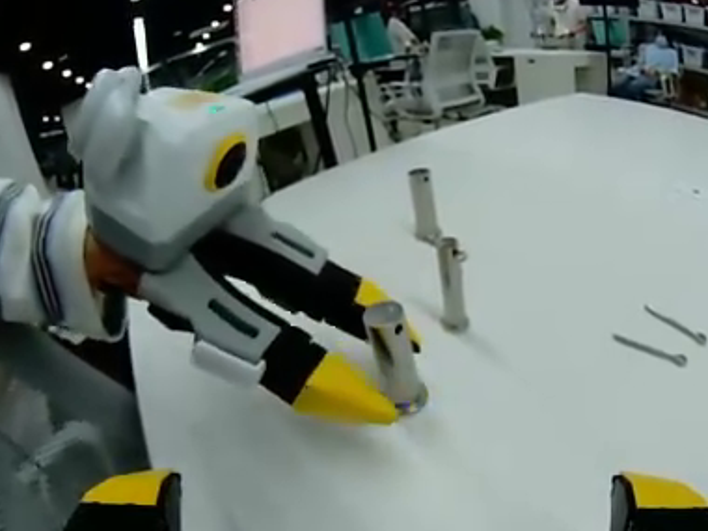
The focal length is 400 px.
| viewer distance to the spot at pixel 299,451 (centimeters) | 19.6 |
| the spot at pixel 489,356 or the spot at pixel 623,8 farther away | spot at pixel 623,8 |
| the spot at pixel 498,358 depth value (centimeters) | 22.0 |
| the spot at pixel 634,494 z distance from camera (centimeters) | 7.0 |
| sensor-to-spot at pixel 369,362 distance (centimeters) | 24.4 |
